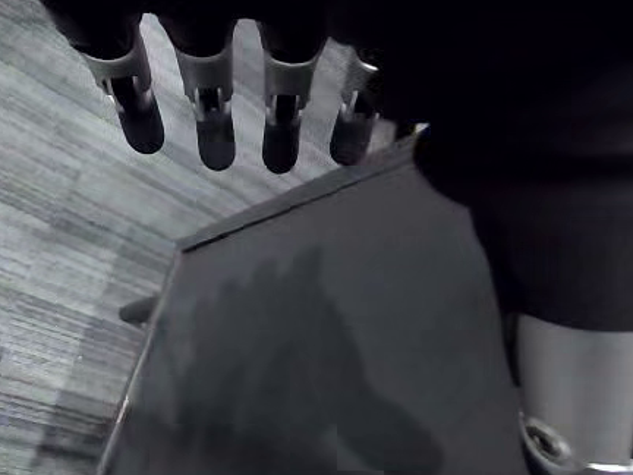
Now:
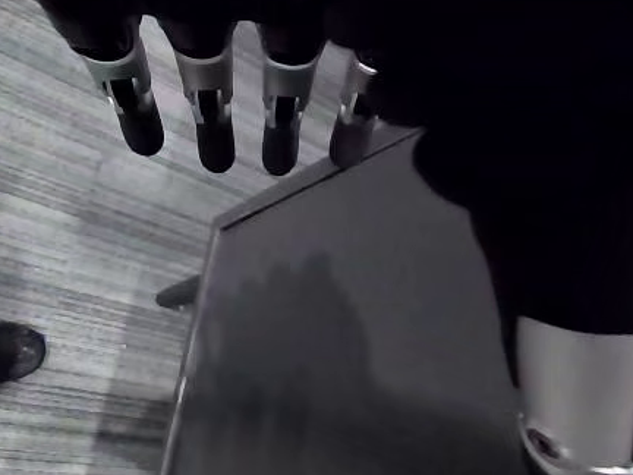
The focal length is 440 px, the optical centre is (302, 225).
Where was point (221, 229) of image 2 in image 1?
[183, 252]
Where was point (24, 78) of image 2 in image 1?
[13, 81]
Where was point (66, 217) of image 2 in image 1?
[37, 223]
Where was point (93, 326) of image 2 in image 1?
[49, 334]
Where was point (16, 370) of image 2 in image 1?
out of view
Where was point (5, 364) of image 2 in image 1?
out of view
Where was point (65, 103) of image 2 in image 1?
[51, 110]
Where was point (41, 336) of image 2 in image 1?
out of view
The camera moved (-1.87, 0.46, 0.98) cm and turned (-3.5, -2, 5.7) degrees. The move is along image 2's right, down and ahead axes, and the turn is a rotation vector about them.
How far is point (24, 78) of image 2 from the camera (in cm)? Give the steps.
Same point in image 1: (13, 81)
Lens distortion: small
With the camera's turn undone = (13, 81) rotated by (3.5, 2, -5.7) degrees = (15, 83)
Shift in x = 15 - 24 = -9 px, too small to triangulate
Depth ≈ 59.1 cm
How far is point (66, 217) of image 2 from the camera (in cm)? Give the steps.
Same point in image 1: (37, 223)
Lens distortion: small
With the camera's turn undone = (37, 223) rotated by (3.5, 2, -5.7) degrees = (57, 222)
Shift in x = 57 - 66 = -9 px, too small to triangulate
Depth ≈ 59.0 cm
